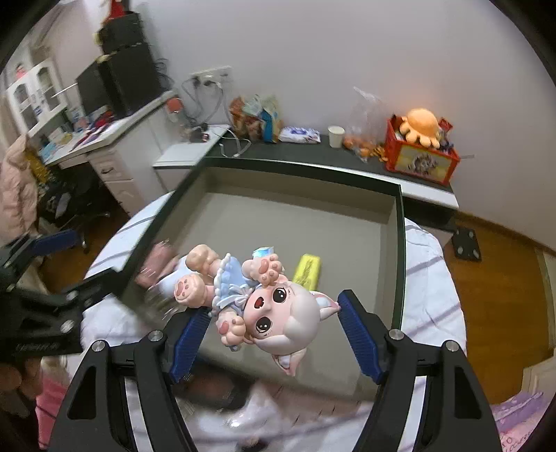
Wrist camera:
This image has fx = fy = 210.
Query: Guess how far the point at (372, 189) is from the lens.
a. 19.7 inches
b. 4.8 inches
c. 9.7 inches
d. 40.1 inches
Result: c.
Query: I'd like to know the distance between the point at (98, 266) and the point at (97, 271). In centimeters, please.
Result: 1.0 centimeters
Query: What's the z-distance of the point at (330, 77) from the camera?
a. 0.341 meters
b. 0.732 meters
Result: b.
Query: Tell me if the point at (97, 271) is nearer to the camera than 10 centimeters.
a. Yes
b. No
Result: b.
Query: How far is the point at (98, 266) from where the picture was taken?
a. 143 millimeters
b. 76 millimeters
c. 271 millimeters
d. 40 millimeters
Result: c.
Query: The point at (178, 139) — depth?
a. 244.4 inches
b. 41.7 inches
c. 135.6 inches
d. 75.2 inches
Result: b.
